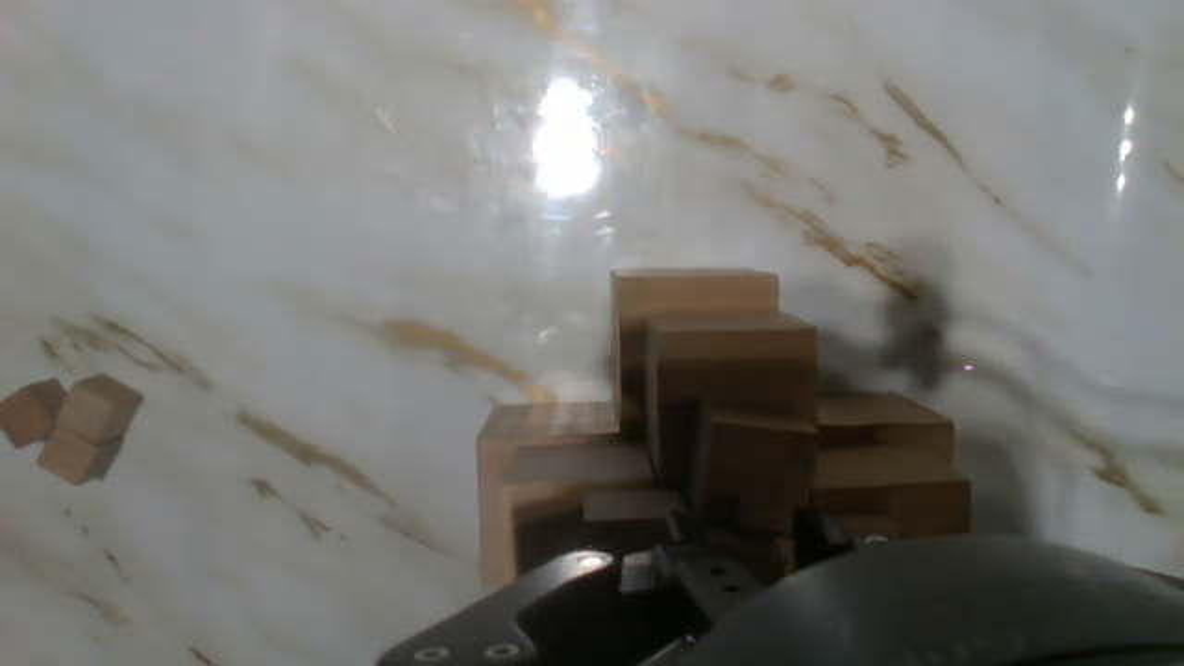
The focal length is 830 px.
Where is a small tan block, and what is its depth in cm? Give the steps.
Pixel: (30, 407)
Opposite edges: (20, 388), (49, 436)
Span in pixels = sqrt((49 - 20)^2 + (436 - 388)^2) = 56 px
Physical span: about 2.2 cm
Distance from the camera = focal length * physical span / span in pixels = 830 * 2.2 / 56 = 32.6 cm
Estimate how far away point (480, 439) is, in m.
0.31
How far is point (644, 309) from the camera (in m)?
0.30
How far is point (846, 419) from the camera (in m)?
0.32
